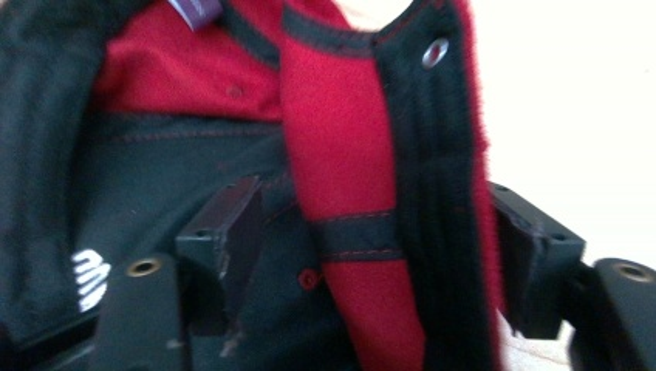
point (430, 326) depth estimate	0.073 m.
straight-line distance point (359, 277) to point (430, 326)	0.019 m.
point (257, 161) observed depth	0.136 m.
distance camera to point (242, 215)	0.080 m.
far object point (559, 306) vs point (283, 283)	Point (283, 283).
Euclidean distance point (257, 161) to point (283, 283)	0.052 m.
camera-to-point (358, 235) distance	0.081 m.
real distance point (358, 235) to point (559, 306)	0.044 m.
